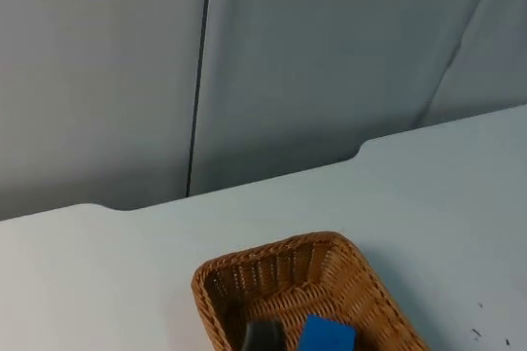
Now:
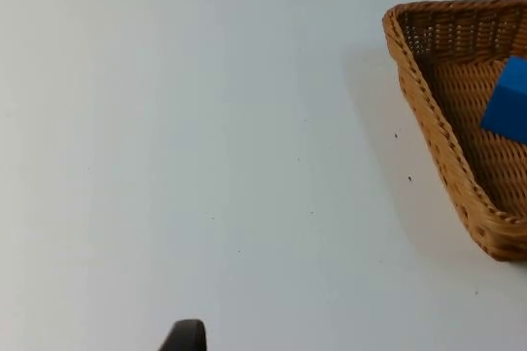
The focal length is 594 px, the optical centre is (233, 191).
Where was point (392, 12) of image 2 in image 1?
[199, 275]
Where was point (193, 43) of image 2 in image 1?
[2, 313]
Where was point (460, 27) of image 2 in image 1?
[261, 268]
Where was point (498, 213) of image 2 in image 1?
out of view
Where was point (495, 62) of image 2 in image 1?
[295, 289]
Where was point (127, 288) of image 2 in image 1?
out of view
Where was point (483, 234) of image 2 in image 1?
out of view
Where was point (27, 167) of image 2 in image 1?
out of view
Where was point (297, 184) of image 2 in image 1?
out of view
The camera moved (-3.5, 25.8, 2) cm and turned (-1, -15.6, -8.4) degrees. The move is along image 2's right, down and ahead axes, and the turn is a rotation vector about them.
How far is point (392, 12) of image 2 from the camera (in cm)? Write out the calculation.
Match in image 1: (199, 275)
Lens distortion: small
With the camera's turn undone = (199, 275) rotated by (1, 15.6, 8.4) degrees = (351, 272)
Parallax in y = 272 - 12 = 260 px
Pixels from centre = 272 - 191 = 81 px
Depth = (focal length · move down - pixels from centre · move ahead) / parallax = (594 · 25.8 - 81 · 2) / 260 = (15325.2 - 162) / 260 = 15163.2 / 260 = 58.3 cm
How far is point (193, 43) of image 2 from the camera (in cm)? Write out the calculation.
Match in image 1: (2, 313)
Lens distortion: small
With the camera's turn undone = (2, 313) rotated by (1, 15.6, 8.4) degrees = (161, 273)
Parallax in y = 273 - 43 = 230 px
Pixels from centre = 273 - 191 = 82 px
Depth = (focal length · move down - pixels from centre · move ahead) / parallax = (594 · 25.8 - 82 · 2) / 230 = (15325.2 - 164) / 230 = 15161.2 / 230 = 65.9 cm
